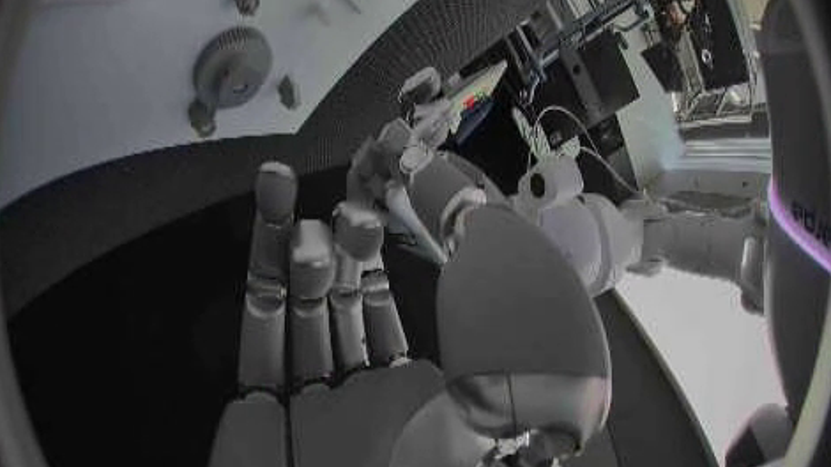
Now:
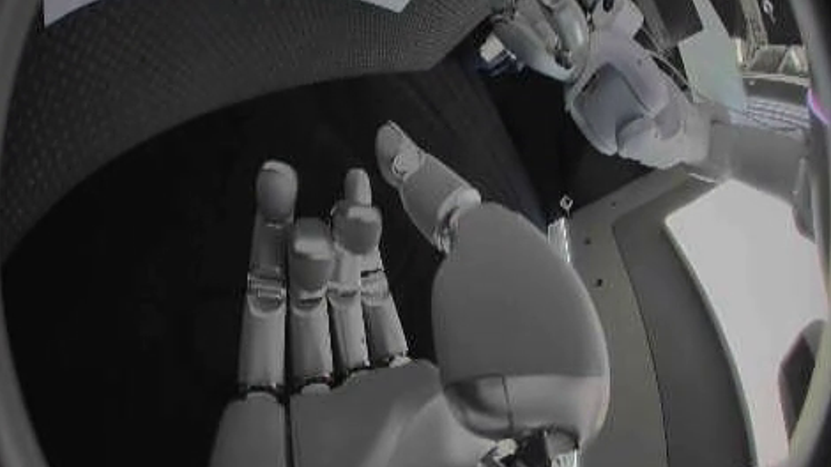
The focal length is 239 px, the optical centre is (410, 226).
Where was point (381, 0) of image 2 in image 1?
[264, 131]
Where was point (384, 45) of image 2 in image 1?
[288, 159]
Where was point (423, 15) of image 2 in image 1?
[330, 126]
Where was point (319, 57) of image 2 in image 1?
[209, 188]
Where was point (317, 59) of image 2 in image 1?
[207, 191]
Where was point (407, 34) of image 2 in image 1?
[315, 145]
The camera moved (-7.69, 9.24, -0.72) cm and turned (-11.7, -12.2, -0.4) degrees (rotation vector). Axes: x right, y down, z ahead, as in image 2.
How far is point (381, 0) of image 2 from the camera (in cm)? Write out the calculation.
Same point in image 1: (264, 131)
Lens distortion: too large to triangulate
Estimated depth ≈ 25.4 cm
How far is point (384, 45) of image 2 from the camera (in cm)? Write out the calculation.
Same point in image 1: (288, 159)
Lens distortion: too large to triangulate
Estimated depth ≈ 37.5 cm
